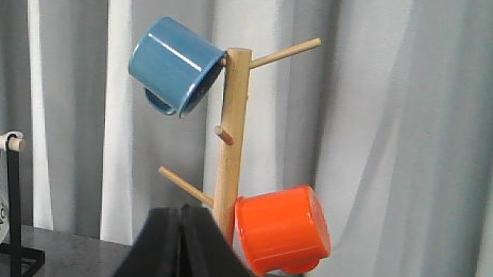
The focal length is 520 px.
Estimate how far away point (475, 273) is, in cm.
59.8
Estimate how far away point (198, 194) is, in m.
0.52
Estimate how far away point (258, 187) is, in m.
0.63
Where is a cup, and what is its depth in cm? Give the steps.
Location: (176, 65)
Endpoints: (137, 46), (206, 90)
Size in pixels = √((206 - 137)² + (90 - 46)²) = 82 px
Real size ≈ 7.5 cm
Depth = focal length · real size / size in pixels = 520 · 7.5 / 82 = 47.6 cm
